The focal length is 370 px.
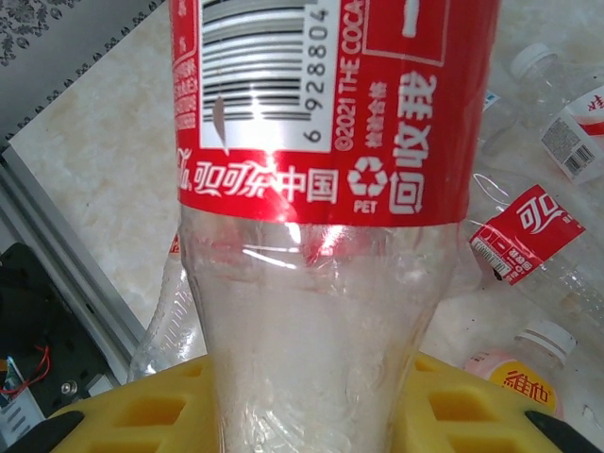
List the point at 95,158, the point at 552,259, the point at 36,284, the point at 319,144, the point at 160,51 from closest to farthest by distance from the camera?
1. the point at 319,144
2. the point at 552,259
3. the point at 36,284
4. the point at 95,158
5. the point at 160,51

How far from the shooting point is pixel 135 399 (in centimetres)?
6.9

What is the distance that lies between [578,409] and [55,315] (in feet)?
1.54

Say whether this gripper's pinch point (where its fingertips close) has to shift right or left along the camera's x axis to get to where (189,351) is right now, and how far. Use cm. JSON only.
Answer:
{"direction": "left", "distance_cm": 10.5}

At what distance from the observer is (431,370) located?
79 mm

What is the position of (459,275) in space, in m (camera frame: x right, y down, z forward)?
(0.115, 0.033, 0.270)

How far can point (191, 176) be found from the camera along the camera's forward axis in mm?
63

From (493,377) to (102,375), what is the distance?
33.9 cm

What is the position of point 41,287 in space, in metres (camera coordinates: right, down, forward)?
(-0.282, 0.061, 0.396)

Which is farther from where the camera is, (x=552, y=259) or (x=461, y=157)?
(x=552, y=259)

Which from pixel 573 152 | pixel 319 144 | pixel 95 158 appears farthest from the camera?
pixel 95 158

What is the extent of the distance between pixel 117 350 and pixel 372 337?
0.38 metres

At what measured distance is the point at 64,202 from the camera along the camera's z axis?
440mm

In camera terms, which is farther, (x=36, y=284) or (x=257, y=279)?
(x=36, y=284)

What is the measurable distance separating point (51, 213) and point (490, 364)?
1.618 feet

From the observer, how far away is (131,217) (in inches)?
16.18

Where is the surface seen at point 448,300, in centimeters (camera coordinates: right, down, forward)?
(12.3, 5.9, 31.0)

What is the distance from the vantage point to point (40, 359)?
1.200ft

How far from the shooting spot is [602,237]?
0.30 m

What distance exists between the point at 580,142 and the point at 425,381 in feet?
0.97

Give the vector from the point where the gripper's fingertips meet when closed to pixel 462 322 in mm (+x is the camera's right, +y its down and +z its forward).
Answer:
(131, 40, 209)

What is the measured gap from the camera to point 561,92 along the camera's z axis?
350mm

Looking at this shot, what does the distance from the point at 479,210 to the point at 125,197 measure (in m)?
0.37

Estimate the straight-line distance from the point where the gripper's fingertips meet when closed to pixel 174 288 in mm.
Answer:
306

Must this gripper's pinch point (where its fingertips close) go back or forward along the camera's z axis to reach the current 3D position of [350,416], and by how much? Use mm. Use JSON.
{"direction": "back", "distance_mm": 35}

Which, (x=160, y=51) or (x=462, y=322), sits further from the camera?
(x=160, y=51)

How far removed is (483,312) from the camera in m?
0.30
